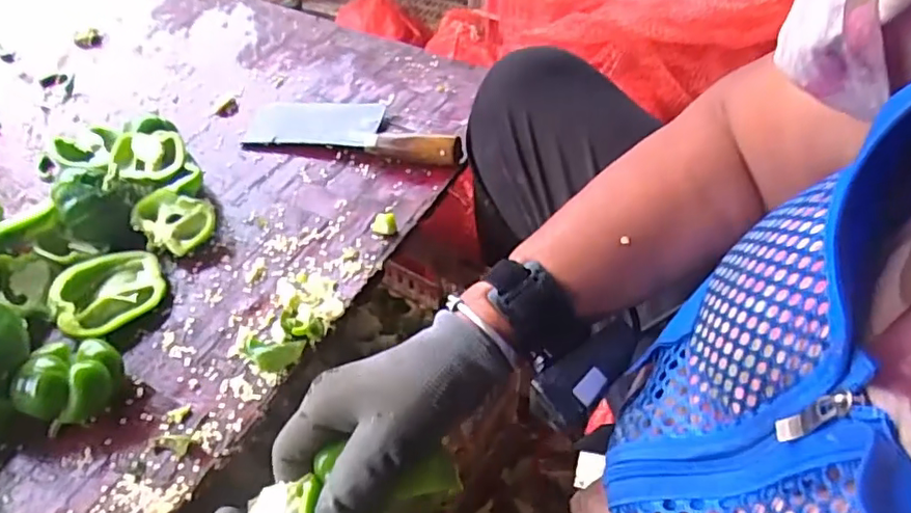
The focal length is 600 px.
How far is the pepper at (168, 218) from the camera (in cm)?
56.7
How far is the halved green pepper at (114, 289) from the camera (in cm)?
52.0
